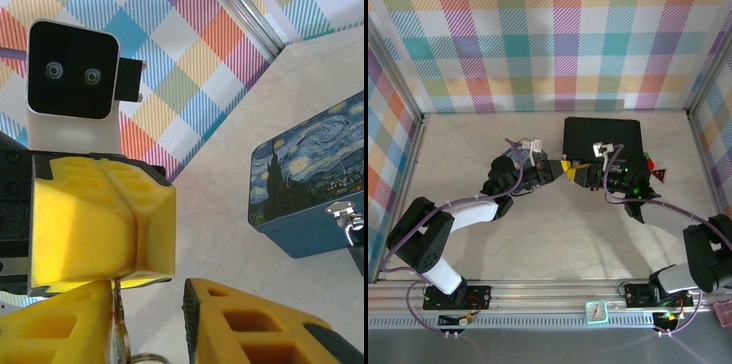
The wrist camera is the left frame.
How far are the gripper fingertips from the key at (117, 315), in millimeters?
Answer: 12mm.
